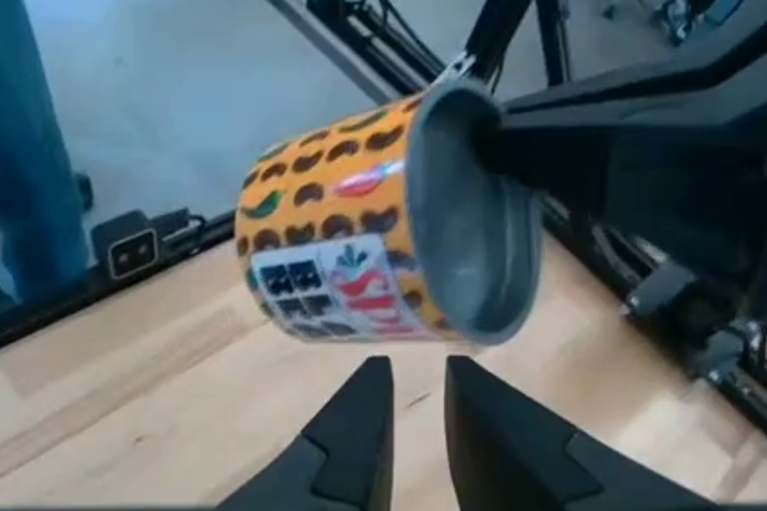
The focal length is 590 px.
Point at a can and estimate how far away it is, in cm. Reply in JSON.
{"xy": [388, 244], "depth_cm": 13.1}
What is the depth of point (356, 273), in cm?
13.8
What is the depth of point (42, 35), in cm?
187.9
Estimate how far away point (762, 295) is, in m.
0.134
